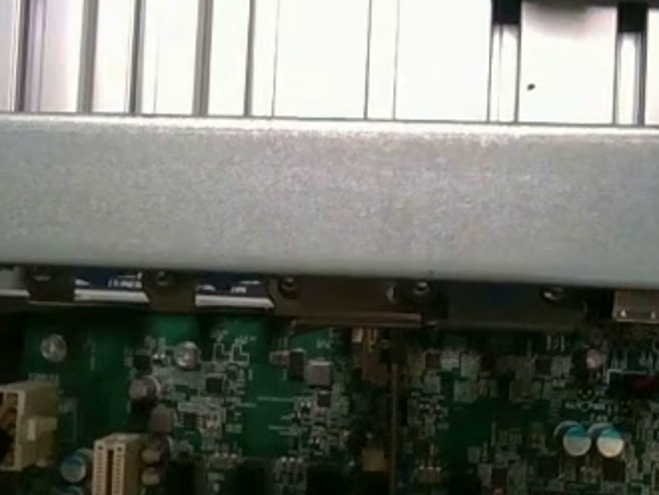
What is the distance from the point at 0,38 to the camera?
0.270m

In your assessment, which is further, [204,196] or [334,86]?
[334,86]

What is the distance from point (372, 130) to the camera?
8.2 centimetres

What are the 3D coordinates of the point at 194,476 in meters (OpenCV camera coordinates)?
(-0.040, 0.067, 0.227)

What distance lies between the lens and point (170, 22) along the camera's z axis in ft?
0.871

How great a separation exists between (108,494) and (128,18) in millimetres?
154

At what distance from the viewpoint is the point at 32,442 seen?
0.729 ft

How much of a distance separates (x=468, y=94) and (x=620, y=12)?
5.6 centimetres

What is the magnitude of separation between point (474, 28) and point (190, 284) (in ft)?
0.549

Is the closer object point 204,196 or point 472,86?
point 204,196

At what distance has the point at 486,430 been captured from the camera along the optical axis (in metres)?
0.226

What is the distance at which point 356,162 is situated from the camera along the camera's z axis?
0.082m

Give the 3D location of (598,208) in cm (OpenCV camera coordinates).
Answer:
(2.7, -0.4, 8.0)

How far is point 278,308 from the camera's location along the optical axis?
0.126 metres

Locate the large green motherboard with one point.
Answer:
(490, 406)

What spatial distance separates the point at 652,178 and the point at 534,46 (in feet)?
0.616

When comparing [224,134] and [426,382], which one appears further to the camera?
[426,382]

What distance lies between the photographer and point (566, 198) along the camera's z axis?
0.263 feet
